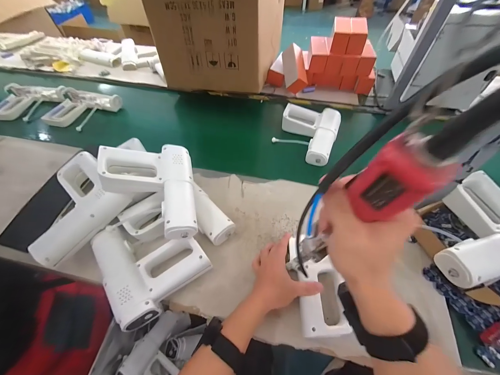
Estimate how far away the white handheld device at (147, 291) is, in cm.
45.0
